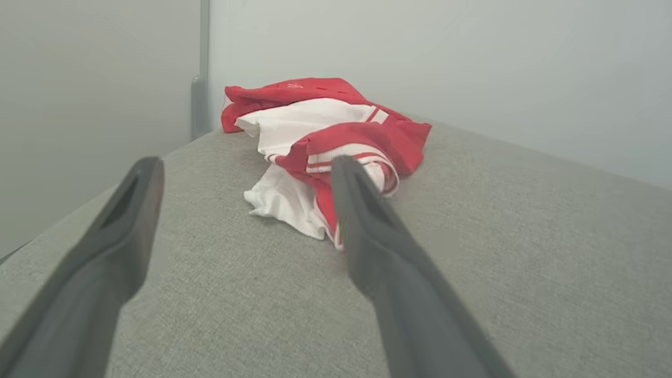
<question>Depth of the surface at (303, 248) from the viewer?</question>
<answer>It's 32.3 cm away.</answer>
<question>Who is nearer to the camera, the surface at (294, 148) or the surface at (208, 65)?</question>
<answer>The surface at (294, 148) sits closer.</answer>
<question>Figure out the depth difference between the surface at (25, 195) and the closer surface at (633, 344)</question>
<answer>That's about 33.8 cm.</answer>
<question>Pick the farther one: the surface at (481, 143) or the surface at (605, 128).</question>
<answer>The more distant is the surface at (605, 128).</answer>
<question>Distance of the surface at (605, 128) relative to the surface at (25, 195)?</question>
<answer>Estimated: 91.4 cm.</answer>
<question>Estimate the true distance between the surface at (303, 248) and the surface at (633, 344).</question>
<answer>About 21.2 cm apart.</answer>
